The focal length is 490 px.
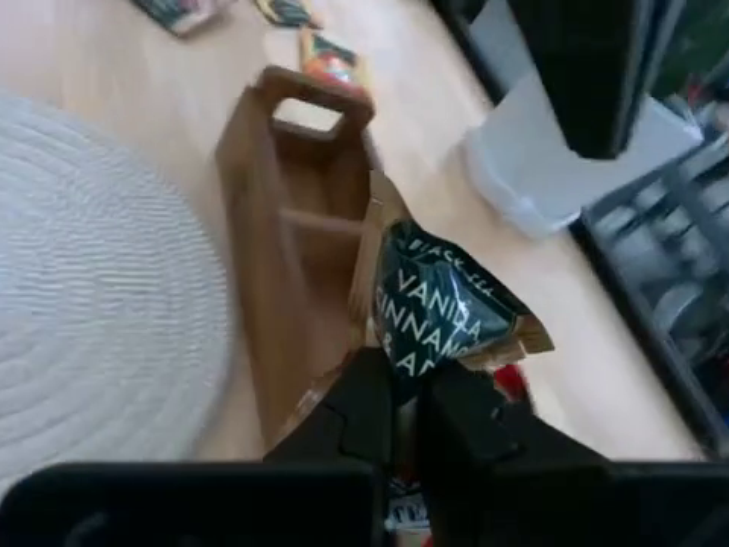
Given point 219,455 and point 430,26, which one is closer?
point 219,455

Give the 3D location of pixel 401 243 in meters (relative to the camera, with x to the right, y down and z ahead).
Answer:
(0.008, -0.006, 0.103)

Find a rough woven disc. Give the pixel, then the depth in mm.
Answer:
[0, 335], 167 mm

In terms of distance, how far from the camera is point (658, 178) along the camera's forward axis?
7.774 feet

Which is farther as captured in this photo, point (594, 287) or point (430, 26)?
point (430, 26)

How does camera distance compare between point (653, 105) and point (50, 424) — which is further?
point (653, 105)

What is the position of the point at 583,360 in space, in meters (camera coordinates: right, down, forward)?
(0.176, 0.070, 0.398)

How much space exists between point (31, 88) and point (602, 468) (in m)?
0.282

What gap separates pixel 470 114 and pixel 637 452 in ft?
1.154

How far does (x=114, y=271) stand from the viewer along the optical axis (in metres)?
0.203

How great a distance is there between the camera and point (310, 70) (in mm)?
377

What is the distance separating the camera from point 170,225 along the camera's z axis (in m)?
0.230

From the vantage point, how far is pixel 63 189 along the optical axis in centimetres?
20.7

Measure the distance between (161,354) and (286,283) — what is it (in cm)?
5.9

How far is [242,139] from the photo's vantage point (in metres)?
0.250

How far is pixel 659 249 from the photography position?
2.350 m

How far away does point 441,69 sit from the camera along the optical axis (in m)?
0.547

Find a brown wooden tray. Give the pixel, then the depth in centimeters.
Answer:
[304, 228], 22.3 centimeters

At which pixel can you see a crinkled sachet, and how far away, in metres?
(439, 318), 0.093 metres

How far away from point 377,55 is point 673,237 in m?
2.308
